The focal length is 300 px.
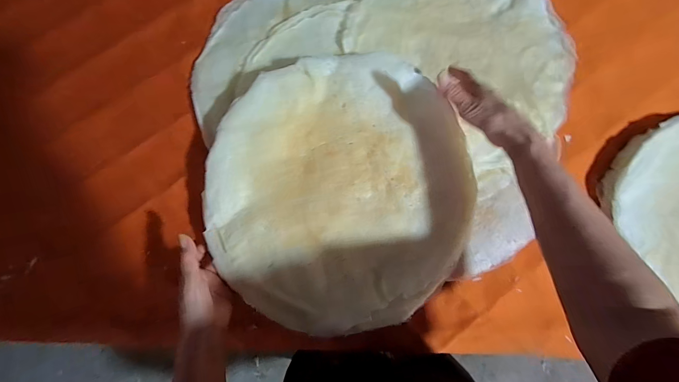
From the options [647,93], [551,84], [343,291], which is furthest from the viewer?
[647,93]

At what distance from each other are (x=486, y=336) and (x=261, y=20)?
599 mm

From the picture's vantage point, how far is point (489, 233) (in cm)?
45.4

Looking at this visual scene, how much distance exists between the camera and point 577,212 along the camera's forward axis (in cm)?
29.5

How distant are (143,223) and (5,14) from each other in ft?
1.412

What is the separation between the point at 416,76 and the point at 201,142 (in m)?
0.334

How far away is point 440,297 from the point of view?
438 millimetres

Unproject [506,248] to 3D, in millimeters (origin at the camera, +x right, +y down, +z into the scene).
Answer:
(247, 85, 448)

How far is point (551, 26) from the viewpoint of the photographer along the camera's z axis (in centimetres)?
51.6

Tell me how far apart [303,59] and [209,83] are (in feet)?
0.517

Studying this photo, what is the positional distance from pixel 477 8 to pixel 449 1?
4.9 cm

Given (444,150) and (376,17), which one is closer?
(444,150)

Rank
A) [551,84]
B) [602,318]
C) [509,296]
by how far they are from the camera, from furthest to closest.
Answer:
[551,84] → [509,296] → [602,318]

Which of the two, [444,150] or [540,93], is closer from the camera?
[444,150]

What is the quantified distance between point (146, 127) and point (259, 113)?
0.660 ft

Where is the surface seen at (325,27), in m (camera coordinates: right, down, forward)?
(-0.023, -0.262, 0.486)

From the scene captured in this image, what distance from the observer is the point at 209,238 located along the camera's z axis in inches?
16.07

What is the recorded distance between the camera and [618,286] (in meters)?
0.271

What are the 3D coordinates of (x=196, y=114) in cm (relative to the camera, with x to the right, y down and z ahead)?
(-21.8, -11.6, 46.3)

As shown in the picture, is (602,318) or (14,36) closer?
(602,318)

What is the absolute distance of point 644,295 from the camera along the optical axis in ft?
0.867

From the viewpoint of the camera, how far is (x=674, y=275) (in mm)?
462

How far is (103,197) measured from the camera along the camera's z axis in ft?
1.397
